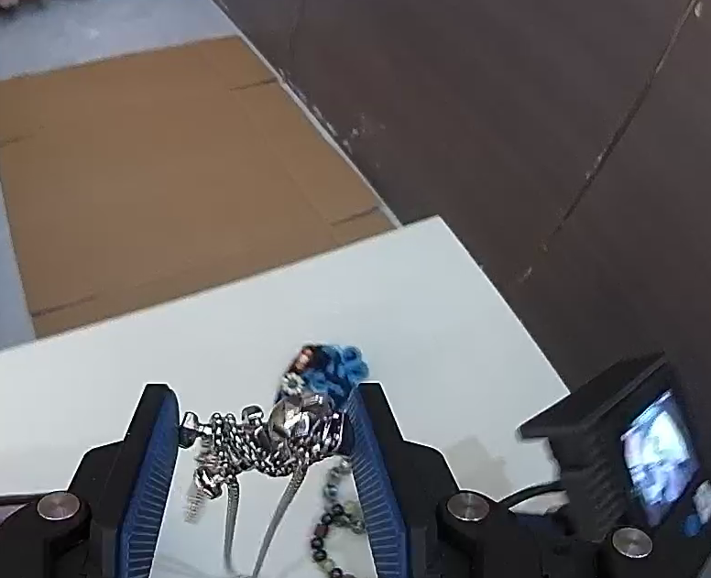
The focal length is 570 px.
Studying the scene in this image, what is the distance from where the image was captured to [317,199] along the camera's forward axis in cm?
108.7

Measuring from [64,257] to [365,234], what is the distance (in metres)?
0.549

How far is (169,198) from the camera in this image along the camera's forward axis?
100.2cm

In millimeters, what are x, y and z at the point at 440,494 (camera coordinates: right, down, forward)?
(15, 33, 88)

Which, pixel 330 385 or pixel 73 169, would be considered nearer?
pixel 330 385

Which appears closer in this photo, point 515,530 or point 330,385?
point 515,530

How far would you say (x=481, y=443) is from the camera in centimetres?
36.7

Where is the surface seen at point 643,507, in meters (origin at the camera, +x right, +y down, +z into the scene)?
(0.111, 0.081, 0.181)

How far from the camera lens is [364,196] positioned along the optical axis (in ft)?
3.690

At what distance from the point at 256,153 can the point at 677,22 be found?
2.764 feet

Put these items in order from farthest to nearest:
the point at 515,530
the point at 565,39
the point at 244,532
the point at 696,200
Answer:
the point at 565,39 > the point at 696,200 > the point at 244,532 > the point at 515,530

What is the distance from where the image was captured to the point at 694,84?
0.540m

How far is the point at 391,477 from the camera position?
9.2 cm

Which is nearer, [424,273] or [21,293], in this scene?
[424,273]

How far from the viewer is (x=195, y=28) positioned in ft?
4.499

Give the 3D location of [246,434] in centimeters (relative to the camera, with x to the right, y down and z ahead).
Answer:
(-2.3, 3.2, 12.0)

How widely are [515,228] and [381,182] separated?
0.343 meters

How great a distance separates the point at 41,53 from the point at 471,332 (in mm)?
1314

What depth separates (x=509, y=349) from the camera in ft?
1.365

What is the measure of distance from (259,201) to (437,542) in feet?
3.312

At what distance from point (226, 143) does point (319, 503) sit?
3.098 ft

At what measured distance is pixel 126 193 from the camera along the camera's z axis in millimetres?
982

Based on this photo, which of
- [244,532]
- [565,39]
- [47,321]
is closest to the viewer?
[244,532]
